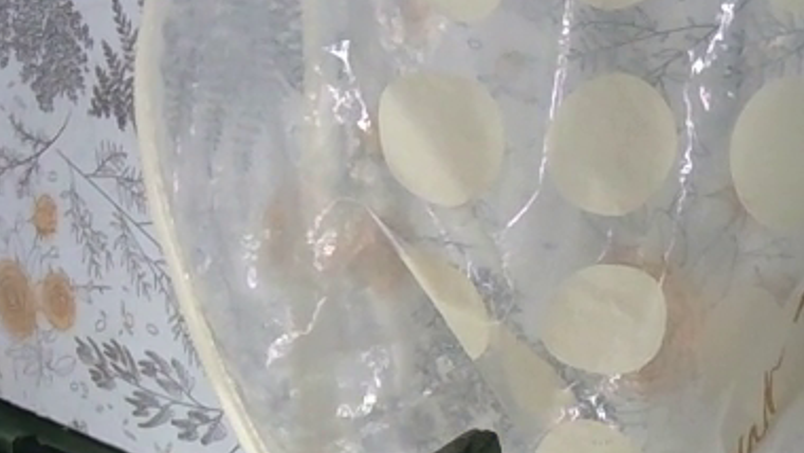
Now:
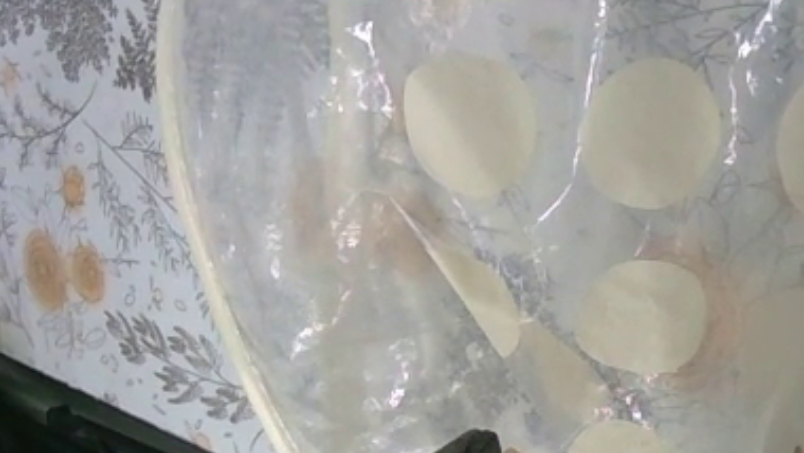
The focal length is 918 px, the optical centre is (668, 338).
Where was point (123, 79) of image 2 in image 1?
[98, 108]
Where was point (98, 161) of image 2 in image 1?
[71, 189]
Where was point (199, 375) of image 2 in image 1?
[171, 398]
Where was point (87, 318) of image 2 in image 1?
[57, 345]
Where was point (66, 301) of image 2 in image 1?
[36, 329]
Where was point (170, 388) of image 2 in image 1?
[140, 412]
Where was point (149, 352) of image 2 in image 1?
[119, 377]
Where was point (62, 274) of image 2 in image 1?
[32, 302]
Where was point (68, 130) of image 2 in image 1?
[41, 159]
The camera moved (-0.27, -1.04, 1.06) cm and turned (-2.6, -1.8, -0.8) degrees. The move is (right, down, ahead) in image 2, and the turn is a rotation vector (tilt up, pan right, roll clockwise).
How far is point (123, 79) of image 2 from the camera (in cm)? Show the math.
Same point in image 1: (98, 108)
Lens distortion: too large to triangulate
Depth: about 37.4 cm
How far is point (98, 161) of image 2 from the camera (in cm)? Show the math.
Same point in image 1: (71, 189)
Lens distortion: too large to triangulate
Depth: about 39.6 cm
